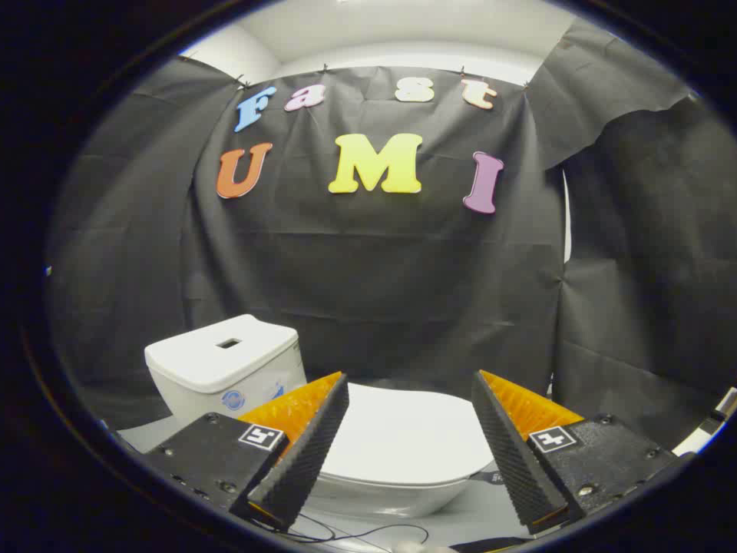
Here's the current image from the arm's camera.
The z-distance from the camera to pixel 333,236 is 1030 mm.
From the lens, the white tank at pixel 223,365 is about 351 mm away.
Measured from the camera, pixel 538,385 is 895 mm away.
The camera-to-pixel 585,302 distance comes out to 721 mm.
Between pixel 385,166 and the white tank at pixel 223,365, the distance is 978 mm.
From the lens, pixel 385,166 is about 948 mm away.
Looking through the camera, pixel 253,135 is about 992 mm away.
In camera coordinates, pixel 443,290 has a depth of 1015 mm.
